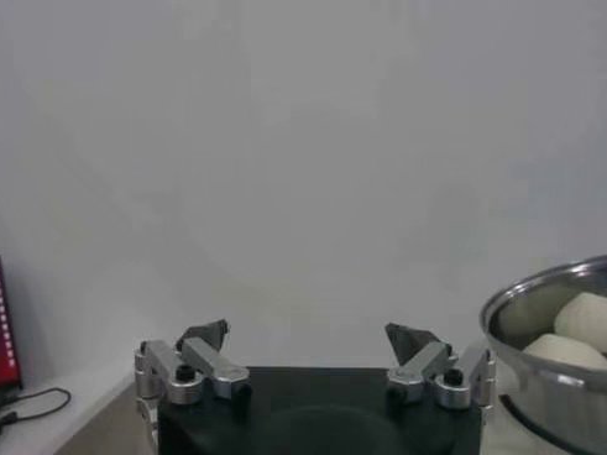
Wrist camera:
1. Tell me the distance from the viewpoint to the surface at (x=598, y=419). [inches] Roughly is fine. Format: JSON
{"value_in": 11}
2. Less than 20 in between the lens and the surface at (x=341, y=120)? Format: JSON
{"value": false}
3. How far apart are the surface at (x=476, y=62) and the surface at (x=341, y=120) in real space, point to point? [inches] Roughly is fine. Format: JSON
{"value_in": 8}
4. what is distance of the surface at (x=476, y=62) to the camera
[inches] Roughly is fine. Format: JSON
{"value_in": 24}
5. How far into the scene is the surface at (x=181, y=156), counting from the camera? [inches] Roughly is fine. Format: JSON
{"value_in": 28}
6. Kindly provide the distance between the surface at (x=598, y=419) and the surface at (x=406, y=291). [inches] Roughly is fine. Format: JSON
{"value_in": 15}
